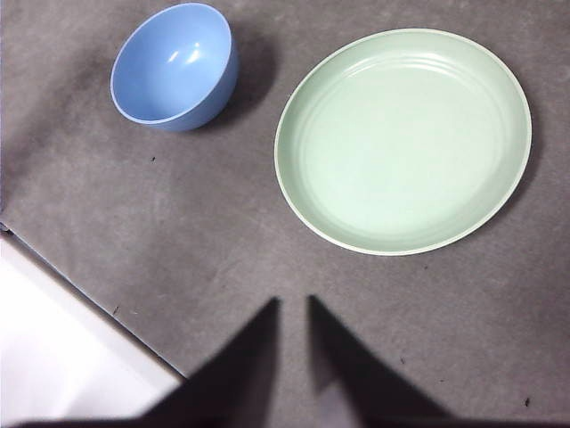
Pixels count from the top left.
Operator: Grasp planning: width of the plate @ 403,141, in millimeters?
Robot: 203 mm.
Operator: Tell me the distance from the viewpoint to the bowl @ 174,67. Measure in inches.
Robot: 17.5 in.
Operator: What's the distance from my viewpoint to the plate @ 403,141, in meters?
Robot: 0.346 m.
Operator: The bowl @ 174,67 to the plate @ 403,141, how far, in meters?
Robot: 0.266 m.
